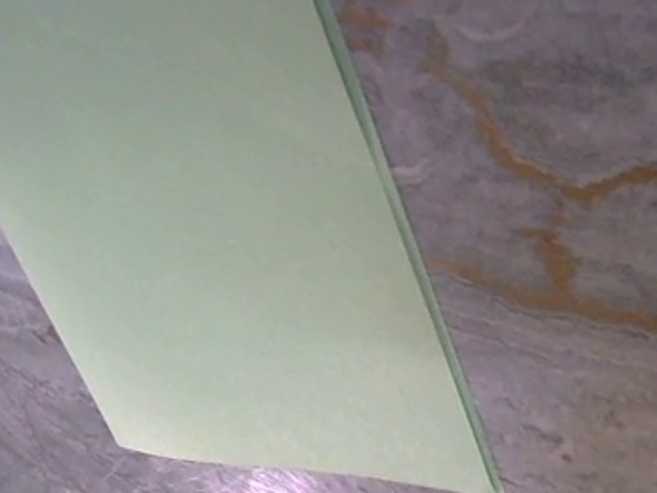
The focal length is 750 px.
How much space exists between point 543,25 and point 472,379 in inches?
1.85

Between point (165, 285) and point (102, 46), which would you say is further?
point (165, 285)

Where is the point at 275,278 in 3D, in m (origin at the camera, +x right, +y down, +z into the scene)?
(-0.008, 0.005, 0.114)

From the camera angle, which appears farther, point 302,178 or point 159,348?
point 159,348

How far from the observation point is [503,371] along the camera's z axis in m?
0.095

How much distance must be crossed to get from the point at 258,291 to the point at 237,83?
3.4 cm

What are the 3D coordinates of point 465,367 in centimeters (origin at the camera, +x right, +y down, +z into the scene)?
(1.8, 1.6, 9.8)

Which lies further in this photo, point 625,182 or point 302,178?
point 302,178

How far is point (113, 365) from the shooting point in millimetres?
162

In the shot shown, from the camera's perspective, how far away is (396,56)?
8.3cm

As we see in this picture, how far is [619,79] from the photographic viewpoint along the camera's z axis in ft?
0.228

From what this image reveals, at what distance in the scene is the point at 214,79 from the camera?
0.337 ft

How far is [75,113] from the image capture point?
12.7cm

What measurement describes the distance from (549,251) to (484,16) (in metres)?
0.026

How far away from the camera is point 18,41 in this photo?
128 millimetres

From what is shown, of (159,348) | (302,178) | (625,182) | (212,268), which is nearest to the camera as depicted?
(625,182)

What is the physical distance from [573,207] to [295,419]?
0.225ft

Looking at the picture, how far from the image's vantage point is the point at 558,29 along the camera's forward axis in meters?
0.071

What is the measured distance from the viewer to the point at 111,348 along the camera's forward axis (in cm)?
15.9

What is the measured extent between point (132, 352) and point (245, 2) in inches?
3.35

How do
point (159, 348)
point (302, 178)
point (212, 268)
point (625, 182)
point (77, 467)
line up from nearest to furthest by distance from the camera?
point (625, 182)
point (302, 178)
point (212, 268)
point (159, 348)
point (77, 467)

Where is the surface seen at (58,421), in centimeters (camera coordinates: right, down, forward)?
(-7.2, 4.6, 19.7)

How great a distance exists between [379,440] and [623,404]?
43mm
